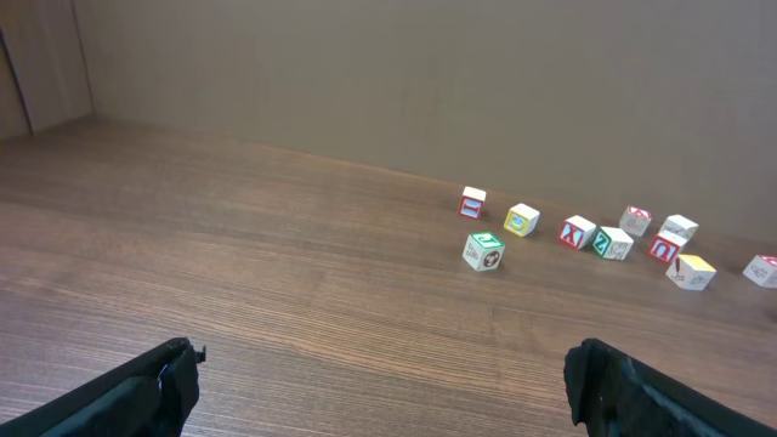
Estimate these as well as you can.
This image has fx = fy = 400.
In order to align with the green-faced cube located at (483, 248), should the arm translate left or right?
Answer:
Right
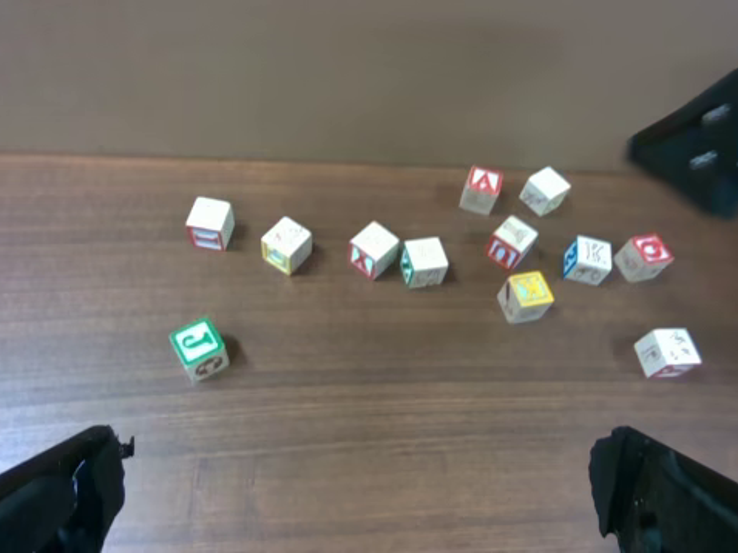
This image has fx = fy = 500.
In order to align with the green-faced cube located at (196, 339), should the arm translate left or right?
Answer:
Left
